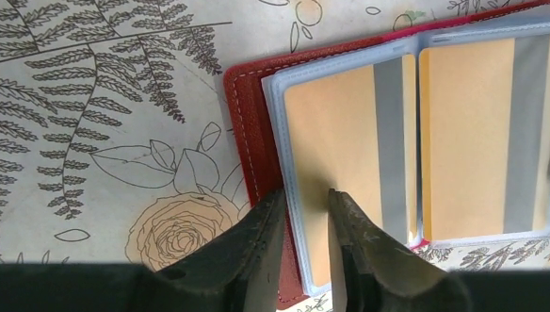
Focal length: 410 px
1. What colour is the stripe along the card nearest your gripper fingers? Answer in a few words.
Dark grey
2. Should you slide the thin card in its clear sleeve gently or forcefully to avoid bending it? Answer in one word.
Gently
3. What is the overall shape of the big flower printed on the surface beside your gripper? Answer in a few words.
Roughly round
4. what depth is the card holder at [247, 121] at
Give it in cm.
13.7 centimeters
